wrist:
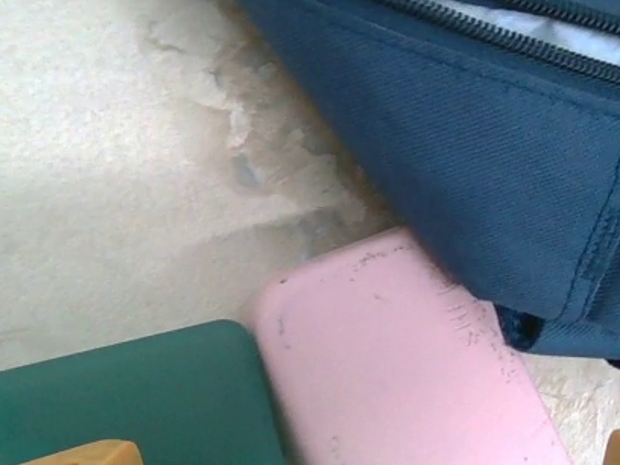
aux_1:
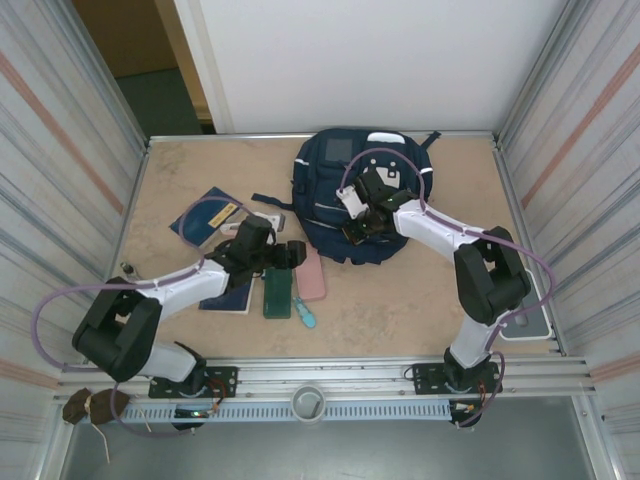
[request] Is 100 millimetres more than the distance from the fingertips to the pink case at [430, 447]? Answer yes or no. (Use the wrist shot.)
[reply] Yes
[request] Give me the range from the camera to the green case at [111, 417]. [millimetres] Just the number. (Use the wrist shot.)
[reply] 124
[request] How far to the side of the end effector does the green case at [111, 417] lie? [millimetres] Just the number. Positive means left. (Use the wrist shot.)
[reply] 54
